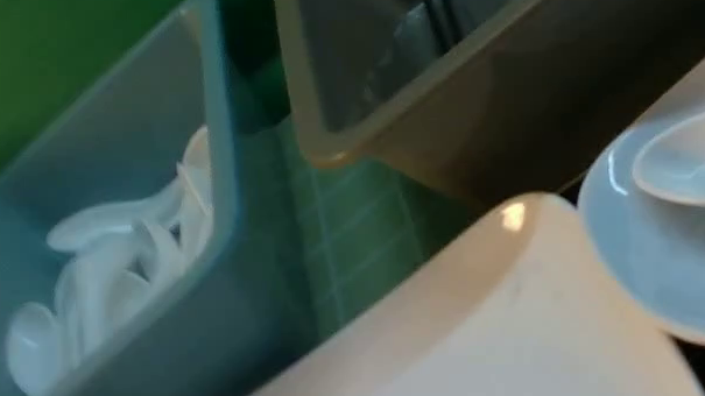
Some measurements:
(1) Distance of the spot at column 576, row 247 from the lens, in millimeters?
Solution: 377 mm.
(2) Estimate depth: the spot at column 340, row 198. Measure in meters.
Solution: 0.565 m.
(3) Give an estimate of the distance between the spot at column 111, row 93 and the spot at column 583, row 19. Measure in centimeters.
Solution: 38.5 cm.
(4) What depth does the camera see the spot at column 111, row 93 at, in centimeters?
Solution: 66.8 cm.
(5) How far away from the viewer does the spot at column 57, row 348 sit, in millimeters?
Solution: 574 mm.
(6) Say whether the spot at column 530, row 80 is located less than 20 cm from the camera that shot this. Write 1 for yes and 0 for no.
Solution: 0
